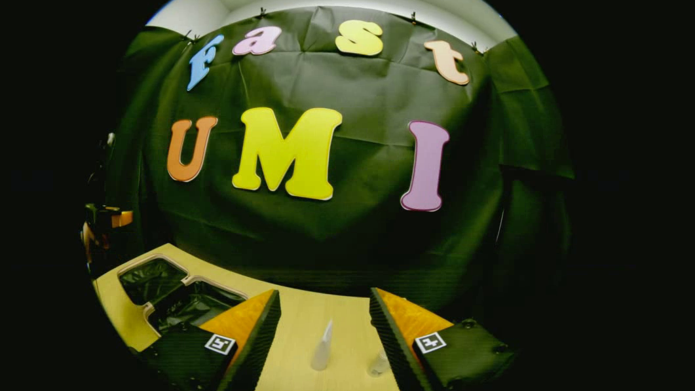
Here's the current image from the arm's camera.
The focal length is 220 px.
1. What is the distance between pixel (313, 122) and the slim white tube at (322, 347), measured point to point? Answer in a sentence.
Measured in 3D, the distance from pixel (313, 122) to the slim white tube at (322, 347) is 722mm.
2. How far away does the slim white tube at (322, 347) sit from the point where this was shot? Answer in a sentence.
The camera sees the slim white tube at (322, 347) at a depth of 312mm.
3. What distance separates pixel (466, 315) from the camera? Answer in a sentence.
The distance from the camera to pixel (466, 315) is 835mm.
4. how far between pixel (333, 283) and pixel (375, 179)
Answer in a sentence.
The segment joining pixel (333, 283) and pixel (375, 179) has a length of 467mm.
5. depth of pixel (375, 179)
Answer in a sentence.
Pixel (375, 179) is at a depth of 690mm.
